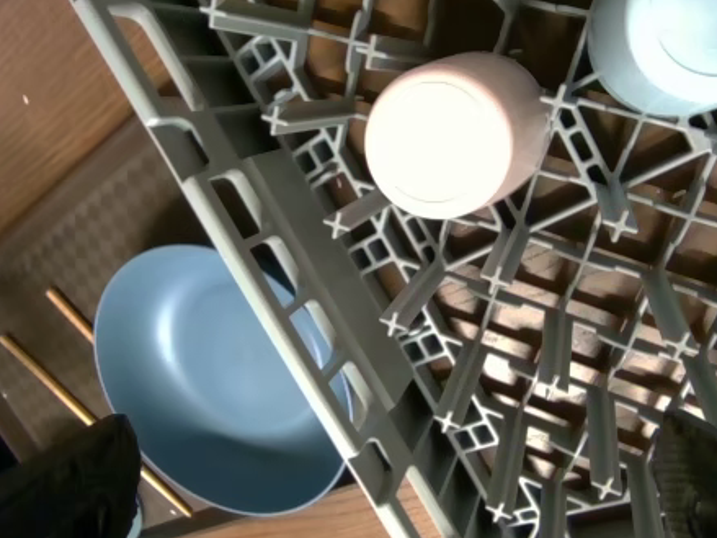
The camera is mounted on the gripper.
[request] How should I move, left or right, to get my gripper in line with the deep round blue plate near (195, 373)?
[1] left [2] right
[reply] 1
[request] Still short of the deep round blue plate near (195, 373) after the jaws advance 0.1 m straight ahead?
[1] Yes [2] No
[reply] 1
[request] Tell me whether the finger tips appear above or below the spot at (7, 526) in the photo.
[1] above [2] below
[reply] 1
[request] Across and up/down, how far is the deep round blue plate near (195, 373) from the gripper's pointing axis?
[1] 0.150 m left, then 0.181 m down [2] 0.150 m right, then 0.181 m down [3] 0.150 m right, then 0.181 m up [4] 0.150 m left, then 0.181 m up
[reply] 1
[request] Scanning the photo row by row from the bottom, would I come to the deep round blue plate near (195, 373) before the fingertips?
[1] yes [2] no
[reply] 2
